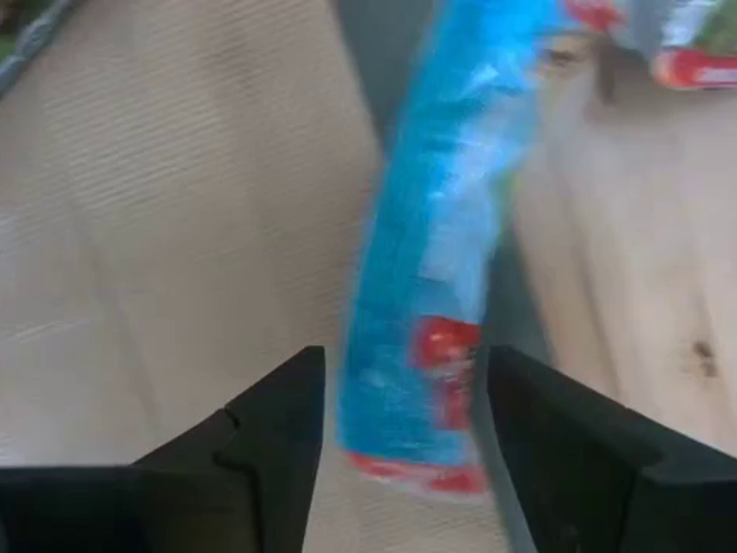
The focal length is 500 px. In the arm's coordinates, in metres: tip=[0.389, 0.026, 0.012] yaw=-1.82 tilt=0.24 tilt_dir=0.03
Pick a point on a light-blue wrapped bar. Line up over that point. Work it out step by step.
Light-blue wrapped bar: at (429, 245)
Spot straight below the gripper: (409, 363)
Offset right in the picture ≈ 0.004 m
Offset up in the picture ≈ 0.026 m
Picture right, in the arm's axes = (cos(yaw), sin(yaw)) = (cos(-1.82), sin(-1.82)) = (-0.247, -0.969)
Picture up, in the arm's axes = (-sin(yaw), cos(yaw)) = (0.969, -0.247)
Move = offset right × picture right + offset up × picture up = 0.004 × (-0.247, -0.969) + 0.026 × (0.969, -0.247) = (0.024, -0.010) m
Goal = tip + move = (0.389, 0.026) + (0.024, -0.010) = (0.413, 0.016) m
Distance to move = √(0.024² + (-0.010)²) = 0.026 m
Lined up already (within 0.02 m)? 0.026 ≥ 0.02, so no
